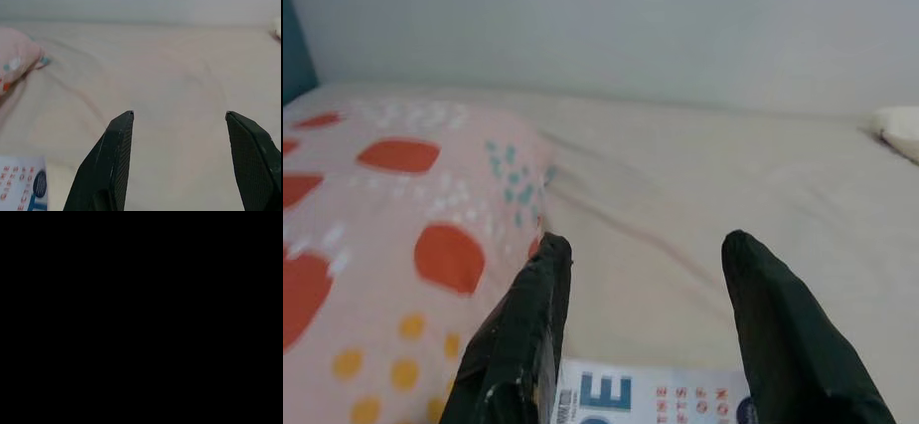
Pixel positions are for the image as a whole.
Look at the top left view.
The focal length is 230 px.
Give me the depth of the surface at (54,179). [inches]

12.9 inches

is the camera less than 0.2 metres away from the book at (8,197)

No

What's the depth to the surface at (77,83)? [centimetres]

56.4 centimetres

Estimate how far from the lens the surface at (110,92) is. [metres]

0.533 metres

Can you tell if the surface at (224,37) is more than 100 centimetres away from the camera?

No

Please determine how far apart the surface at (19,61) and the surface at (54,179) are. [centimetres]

32.7 centimetres

